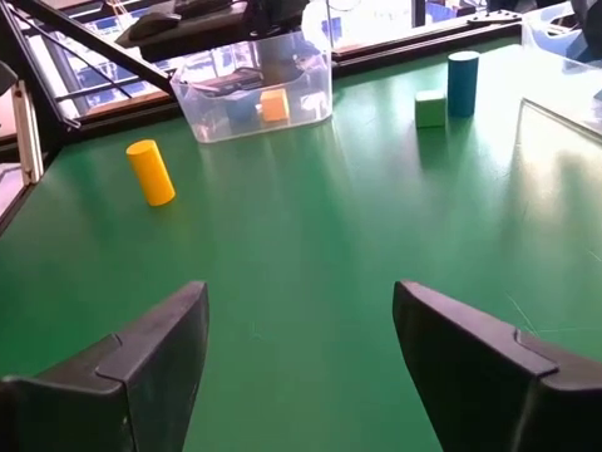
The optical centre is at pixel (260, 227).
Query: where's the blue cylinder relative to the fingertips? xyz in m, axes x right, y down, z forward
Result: (0.197, -0.196, 0.323)
